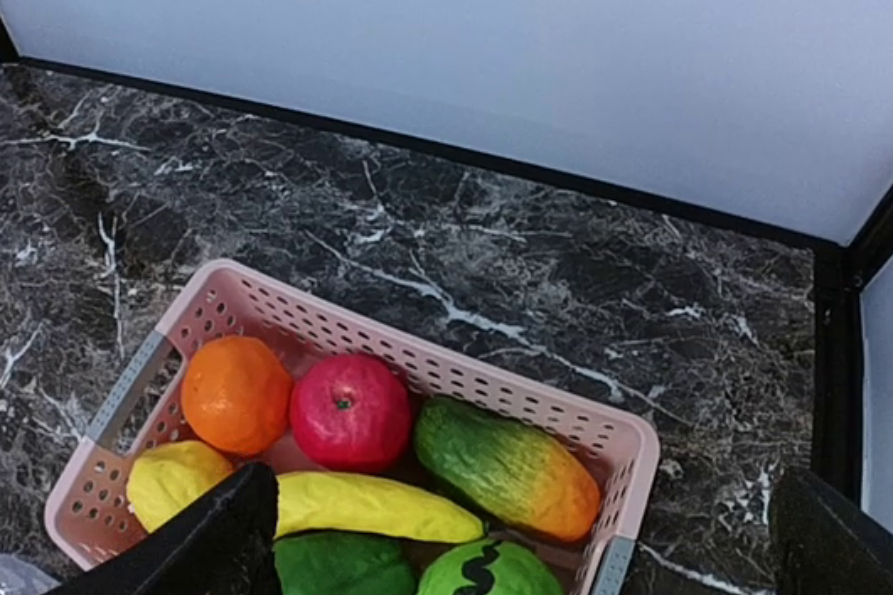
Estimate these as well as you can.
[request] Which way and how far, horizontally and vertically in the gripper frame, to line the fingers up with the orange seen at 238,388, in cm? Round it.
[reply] 17 cm to the left / 13 cm down
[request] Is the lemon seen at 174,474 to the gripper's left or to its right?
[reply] left
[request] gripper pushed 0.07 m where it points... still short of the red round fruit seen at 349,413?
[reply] yes
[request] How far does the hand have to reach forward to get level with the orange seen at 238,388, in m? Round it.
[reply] about 0.16 m
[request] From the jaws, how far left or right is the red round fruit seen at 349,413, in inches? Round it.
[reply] 4 in to the left
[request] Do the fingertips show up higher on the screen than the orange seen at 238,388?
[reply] no
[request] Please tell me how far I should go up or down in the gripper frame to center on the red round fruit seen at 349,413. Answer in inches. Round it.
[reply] 5 in down
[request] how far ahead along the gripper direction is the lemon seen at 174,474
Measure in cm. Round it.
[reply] about 11 cm
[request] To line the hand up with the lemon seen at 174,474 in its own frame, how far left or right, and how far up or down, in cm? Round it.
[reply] 19 cm to the left / 15 cm down
